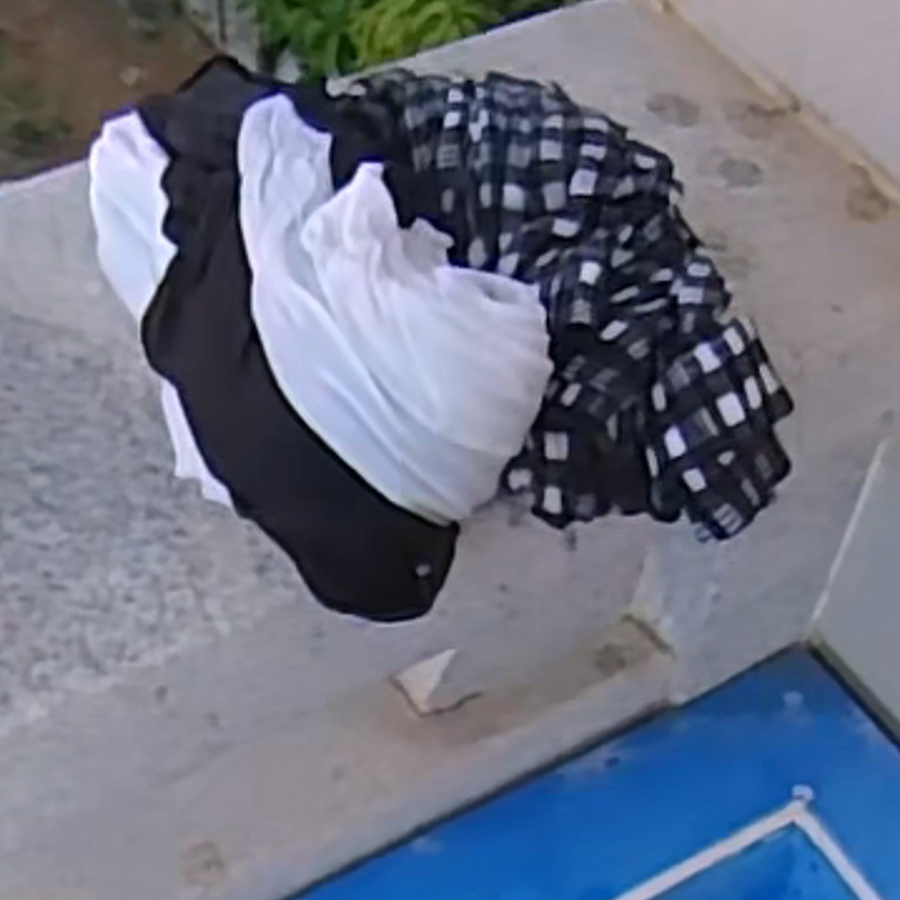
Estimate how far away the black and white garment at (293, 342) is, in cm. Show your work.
Edge pixels: (104, 125), (489, 500)
True span: about 13.6 cm
Apparent span = sqrt((489 - 104)^2 + (500 - 125)^2) = 537 px
Focal length: about 1420 px
Depth = focal length * true span / apparent span = 1420 * 13.6 / 537 = 36.0 cm
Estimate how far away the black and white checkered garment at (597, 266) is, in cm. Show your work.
Edge pixels: (507, 74), (714, 539)
True span: about 13.4 cm
Apparent span = sqrt((714 - 507)^2 + (539 - 74)^2) = 509 px
Depth = focal length * true span / apparent span = 1420 * 13.4 / 509 = 37.4 cm
